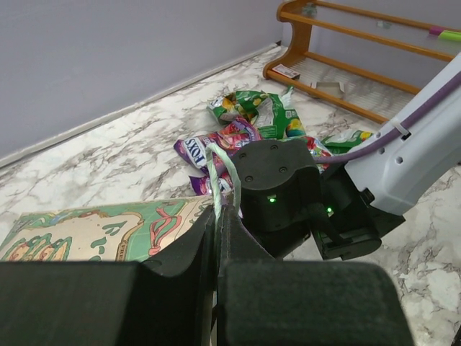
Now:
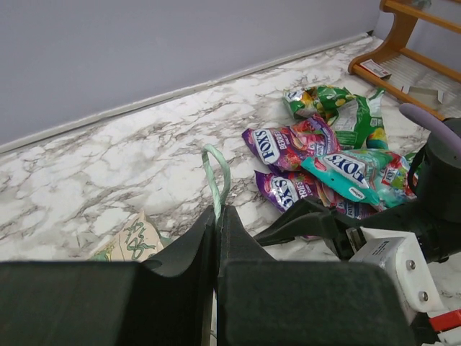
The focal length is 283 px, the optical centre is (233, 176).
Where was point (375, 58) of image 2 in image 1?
[285, 62]
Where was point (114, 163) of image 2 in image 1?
[45, 196]
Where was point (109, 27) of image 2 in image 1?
[18, 60]
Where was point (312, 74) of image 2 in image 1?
[233, 83]
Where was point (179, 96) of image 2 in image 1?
[107, 122]
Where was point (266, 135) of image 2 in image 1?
[195, 142]
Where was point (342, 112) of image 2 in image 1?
[261, 111]
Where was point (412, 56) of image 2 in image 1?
[315, 58]
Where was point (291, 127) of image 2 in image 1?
[218, 132]
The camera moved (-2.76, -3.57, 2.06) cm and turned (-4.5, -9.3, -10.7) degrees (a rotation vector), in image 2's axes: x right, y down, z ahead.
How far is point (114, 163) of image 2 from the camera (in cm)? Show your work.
Same point in image 1: (45, 196)
Lens distortion: small
Without the rotation = (45, 196) rotated by (4.5, 9.3, 10.7) degrees = (106, 145)
Shift in y = 145 - 163 = -18 px
Pixels from centre = 145 - 176 = -31 px
Depth = (focal length * move down - pixels from centre * move ahead) / shift = (283 * (-3.57) - (-31) * 2.06) / (-18) = (-1010.31 - (-63.86)) / (-18) = -946.45 / (-18) = 52.6 cm
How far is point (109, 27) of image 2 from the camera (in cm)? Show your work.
Same point in image 1: (18, 60)
Lens distortion: small
Without the rotation = (18, 60) rotated by (4.5, 9.3, 10.7) degrees = (101, 14)
Shift in y = 14 - 27 = -13 px
Pixels from centre = 14 - 176 = -162 px
Depth = (focal length * move down - pixels from centre * move ahead) / shift = (283 * (-3.57) - (-162) * 2.06) / (-13) = (-1010.31 - (-333.72)) / (-13) = -676.59 / (-13) = 52.0 cm
